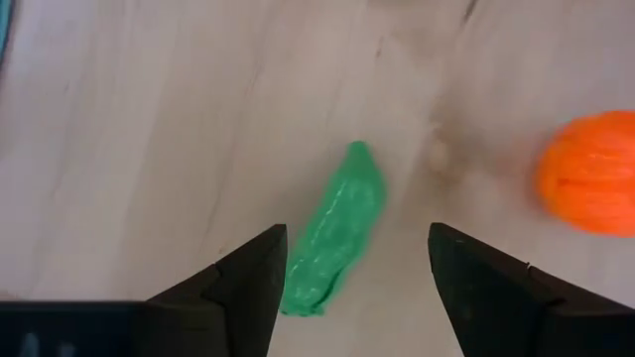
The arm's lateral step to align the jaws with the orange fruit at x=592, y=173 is 3.9 in to the right.
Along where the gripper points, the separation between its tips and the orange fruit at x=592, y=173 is 1.0 in.
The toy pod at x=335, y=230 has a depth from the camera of 5.7 in.
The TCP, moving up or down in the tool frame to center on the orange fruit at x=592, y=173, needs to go 0.6 in up.
